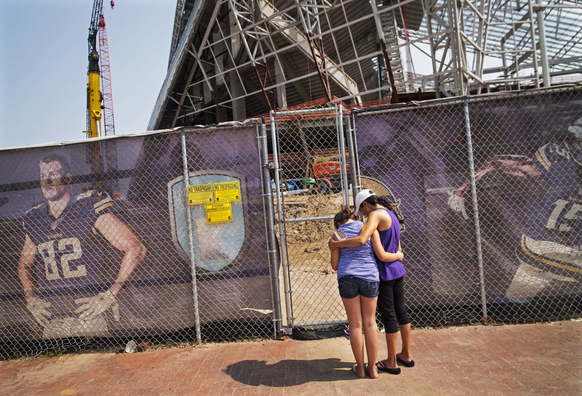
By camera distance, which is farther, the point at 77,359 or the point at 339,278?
the point at 77,359

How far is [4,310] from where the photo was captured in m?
4.52

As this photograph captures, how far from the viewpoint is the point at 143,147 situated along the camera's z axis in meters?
4.50

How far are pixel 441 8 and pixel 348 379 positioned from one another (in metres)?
12.7

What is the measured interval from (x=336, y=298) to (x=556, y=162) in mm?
3160

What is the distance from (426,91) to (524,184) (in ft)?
75.3

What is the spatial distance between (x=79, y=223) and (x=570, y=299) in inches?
220

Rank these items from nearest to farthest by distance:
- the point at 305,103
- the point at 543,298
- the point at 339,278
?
the point at 339,278 → the point at 543,298 → the point at 305,103

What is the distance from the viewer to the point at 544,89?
4246 mm

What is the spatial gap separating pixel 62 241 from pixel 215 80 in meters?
23.2

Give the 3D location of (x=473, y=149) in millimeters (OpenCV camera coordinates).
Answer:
(2060, -553, 4348)

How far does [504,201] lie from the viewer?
4.31m

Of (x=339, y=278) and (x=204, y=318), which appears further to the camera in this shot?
(x=204, y=318)

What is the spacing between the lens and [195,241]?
4.39 meters

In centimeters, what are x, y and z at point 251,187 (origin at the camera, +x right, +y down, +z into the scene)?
(-45, -12, 443)

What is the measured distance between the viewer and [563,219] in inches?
167

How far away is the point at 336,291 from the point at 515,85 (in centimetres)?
1986

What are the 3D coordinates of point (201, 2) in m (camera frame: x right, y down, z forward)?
(-4.70, -10.30, 20.19)

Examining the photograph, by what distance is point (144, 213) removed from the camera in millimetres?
4453

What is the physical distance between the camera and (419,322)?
434cm

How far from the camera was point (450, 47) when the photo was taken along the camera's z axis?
12.8 m

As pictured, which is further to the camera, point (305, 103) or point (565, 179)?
point (305, 103)

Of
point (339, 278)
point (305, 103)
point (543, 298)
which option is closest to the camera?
point (339, 278)
